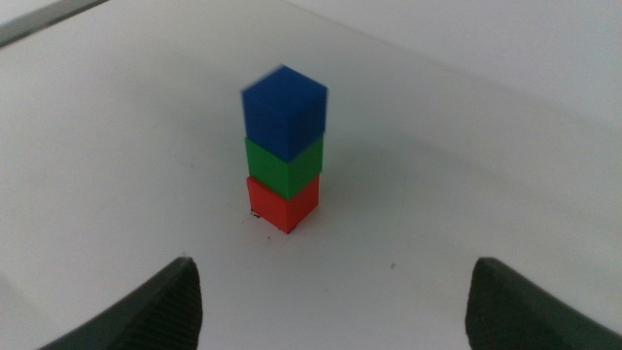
Input: How far are the gripper fingertips from the blue cube at pixel (284, 100)?
Output: 23.5 centimetres
Input: Camera view: the green cube at pixel (286, 176) left or right of the gripper?
Output: left
Input: I need the approach-axis distance from the fingertips to the green cube at pixel (286, 176).
Output: 24.9 centimetres
